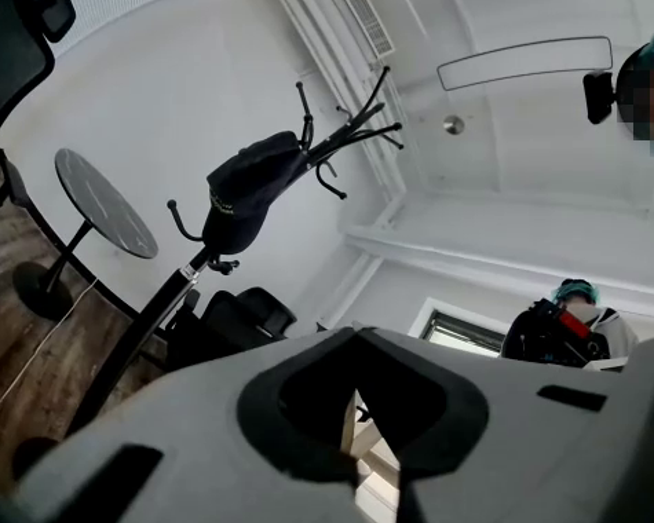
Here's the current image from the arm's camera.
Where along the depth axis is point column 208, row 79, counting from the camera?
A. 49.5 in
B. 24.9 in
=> A
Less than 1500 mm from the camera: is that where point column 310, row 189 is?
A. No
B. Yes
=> A
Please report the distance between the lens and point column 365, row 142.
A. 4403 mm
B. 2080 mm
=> B
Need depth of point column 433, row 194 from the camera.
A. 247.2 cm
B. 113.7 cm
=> A
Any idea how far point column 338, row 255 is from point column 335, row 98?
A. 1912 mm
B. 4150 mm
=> A
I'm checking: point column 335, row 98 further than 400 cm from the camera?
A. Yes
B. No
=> B
